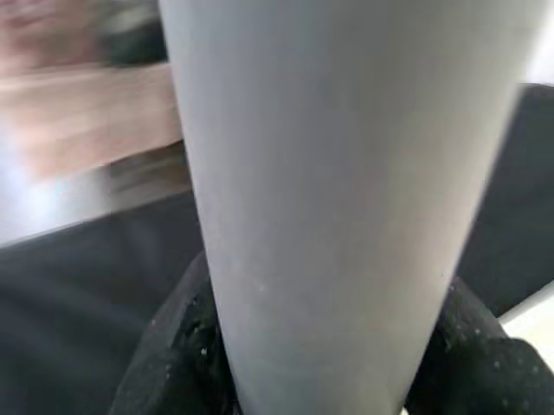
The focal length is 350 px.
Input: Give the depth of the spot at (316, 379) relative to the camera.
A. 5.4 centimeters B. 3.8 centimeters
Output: A.
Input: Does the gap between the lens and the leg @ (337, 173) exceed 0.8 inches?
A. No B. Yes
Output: B.
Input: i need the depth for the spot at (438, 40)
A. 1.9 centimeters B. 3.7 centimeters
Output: B.
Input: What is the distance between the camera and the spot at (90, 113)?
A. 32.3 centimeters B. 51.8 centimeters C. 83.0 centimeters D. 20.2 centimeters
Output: C.
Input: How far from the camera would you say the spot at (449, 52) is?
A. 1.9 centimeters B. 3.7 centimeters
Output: B.
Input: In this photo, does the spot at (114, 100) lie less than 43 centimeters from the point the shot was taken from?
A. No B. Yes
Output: A.
